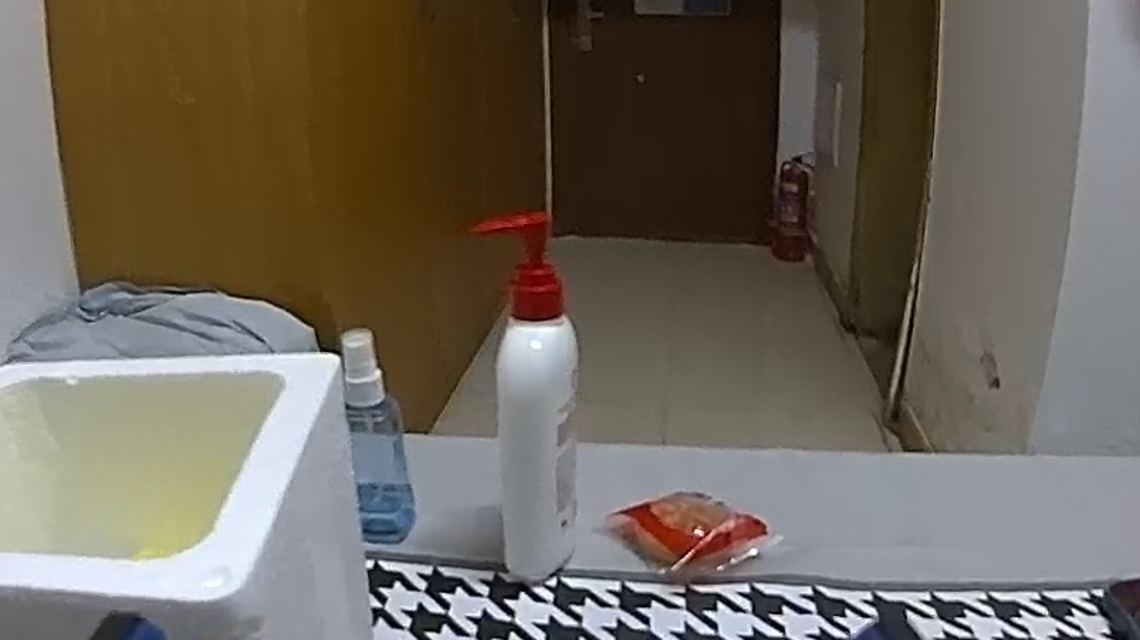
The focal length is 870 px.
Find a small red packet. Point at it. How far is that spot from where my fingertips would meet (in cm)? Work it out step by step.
Where the fingertips would meet: pixel (513, 619), depth ≈ 12.9 cm
Small red packet: pixel (682, 531), depth ≈ 48.4 cm
Forward = object depth - fingertip depth = 48.4 - 12.9 = 35.5 cm
Right of the fingertips ≈ 9.9 cm
Down from the fingertips ≈ 5.0 cm
Distance = √(forward² + right² + down²) = √(35.5² + 9.9² + 5.0²) = 37.2 cm
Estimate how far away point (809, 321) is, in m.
2.985
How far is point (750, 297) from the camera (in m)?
3.214
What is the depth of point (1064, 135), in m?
1.159
